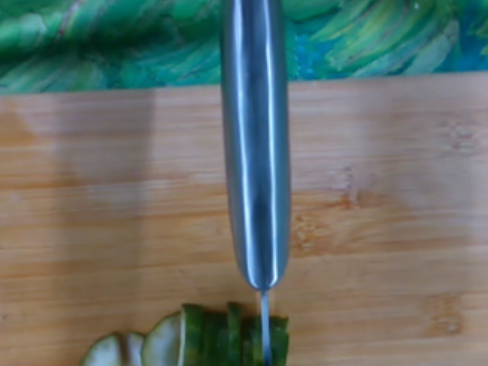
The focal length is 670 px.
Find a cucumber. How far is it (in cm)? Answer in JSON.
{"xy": [164, 338], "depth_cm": 29.2}
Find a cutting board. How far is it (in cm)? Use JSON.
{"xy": [35, 202], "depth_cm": 29.2}
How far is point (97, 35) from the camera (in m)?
0.29
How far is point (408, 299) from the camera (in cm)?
30.1
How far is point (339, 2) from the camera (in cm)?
30.0
